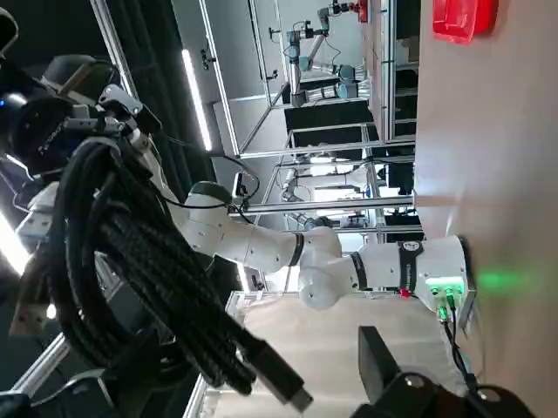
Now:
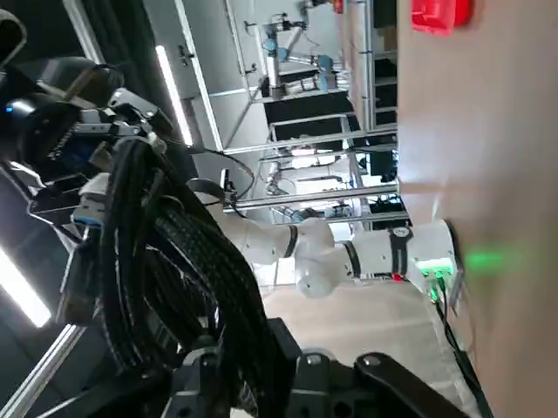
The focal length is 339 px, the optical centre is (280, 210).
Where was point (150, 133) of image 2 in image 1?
[135, 130]
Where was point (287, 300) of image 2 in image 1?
[293, 309]
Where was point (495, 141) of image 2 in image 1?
[513, 155]
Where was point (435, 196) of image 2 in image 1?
[450, 210]
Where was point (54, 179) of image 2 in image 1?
[41, 173]
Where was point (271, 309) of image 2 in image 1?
[277, 317]
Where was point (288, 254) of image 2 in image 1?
[293, 262]
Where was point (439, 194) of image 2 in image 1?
[454, 208]
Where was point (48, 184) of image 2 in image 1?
[35, 177]
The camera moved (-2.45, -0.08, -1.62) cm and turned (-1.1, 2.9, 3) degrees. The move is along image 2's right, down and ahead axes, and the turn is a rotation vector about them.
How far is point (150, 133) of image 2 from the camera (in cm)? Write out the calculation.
Same point in image 1: (135, 130)
Lens distortion: small
With the camera's turn undone = (135, 130) rotated by (1.1, -2.9, -3) degrees = (109, 129)
Shift in x = 109 - 150 = -41 px
Pixels from centre = 109 - 280 = -171 px
Depth = (focal length * move right - pixels from centre * move ahead) / shift = (339 * (-2.45) - (-171) * (-1.62)) / (-41) = (-830.55 - 277.02) / (-41) = -1107.57 / (-41) = 27.0 cm
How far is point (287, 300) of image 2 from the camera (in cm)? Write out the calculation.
Same point in image 1: (293, 309)
Lens distortion: small
With the camera's turn undone = (293, 309) rotated by (1.1, -2.9, -3) degrees = (281, 302)
Shift in x = 281 - 287 = -6 px, too small to triangulate
Depth: about 185.2 cm
